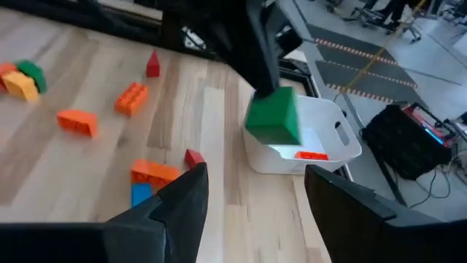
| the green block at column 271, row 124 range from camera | 15 centimeters. |
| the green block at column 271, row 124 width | 3 centimeters. |
